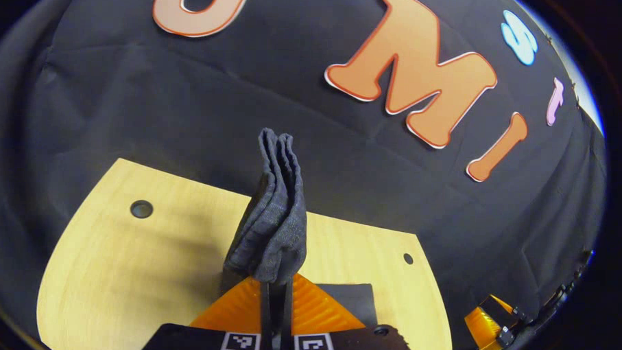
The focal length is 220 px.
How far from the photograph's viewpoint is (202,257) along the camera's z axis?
0.41m

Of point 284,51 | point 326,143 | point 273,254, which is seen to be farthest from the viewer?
point 326,143

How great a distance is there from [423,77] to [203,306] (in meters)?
0.72

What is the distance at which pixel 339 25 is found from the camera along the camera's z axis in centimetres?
34.2

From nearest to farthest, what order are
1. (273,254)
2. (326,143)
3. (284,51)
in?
(273,254) → (284,51) → (326,143)

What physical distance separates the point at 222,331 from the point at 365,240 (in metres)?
0.73

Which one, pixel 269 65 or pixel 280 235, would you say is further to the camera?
pixel 269 65

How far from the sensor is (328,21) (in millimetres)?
335

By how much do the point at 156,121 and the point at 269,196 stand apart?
539mm

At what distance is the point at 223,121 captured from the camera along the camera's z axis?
1.617 feet

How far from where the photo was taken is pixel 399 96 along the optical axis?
45.2 centimetres

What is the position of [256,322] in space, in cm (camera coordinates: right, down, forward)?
(-2.1, 7.5, 7.6)

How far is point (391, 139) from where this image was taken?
0.55 metres

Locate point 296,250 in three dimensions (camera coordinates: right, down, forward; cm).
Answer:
(-0.7, 5.1, 12.2)

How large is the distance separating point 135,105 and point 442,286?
4.944 feet

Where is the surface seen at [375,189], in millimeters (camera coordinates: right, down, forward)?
(205, 51, 674)

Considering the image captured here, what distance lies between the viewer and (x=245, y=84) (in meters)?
0.43

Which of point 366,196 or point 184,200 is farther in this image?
point 366,196

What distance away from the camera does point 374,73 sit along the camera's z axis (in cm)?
41.5

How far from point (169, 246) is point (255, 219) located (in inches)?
15.87

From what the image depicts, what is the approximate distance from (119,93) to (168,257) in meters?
0.50

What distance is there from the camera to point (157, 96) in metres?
0.41

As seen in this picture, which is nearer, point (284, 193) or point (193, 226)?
point (284, 193)
